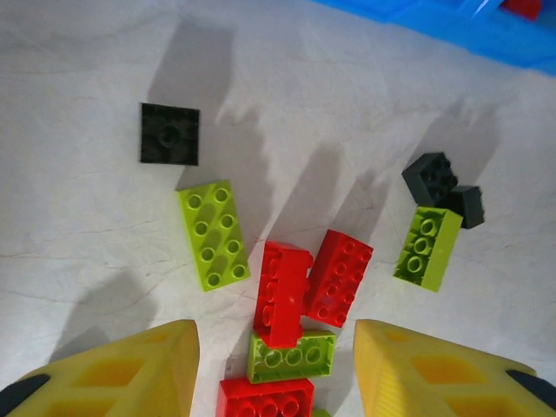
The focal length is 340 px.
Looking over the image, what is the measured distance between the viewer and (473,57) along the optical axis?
30.1 centimetres

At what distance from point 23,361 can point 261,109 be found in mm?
205

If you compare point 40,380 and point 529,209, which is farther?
point 529,209

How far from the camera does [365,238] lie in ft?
0.89

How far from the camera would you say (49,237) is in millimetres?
189

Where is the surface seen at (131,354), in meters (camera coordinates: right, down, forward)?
(-0.029, 0.030, 0.071)

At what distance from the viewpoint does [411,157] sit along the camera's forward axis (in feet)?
0.93

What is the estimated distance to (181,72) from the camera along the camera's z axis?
0.21 metres

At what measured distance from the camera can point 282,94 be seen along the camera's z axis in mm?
235

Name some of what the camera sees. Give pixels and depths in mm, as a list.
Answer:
- red brick [282,294]: 213 mm
- lime brick [291,356]: 246 mm

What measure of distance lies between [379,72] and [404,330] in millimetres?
233

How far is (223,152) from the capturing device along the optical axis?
222 millimetres

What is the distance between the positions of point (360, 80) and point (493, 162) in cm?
16.6

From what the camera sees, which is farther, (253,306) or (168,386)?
(253,306)

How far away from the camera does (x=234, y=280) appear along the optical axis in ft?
0.69

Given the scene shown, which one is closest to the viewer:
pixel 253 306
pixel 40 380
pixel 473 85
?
pixel 40 380

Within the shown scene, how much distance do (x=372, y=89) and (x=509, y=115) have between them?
0.16 m

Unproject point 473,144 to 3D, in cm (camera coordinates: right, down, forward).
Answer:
(18.3, -5.9, 30.9)
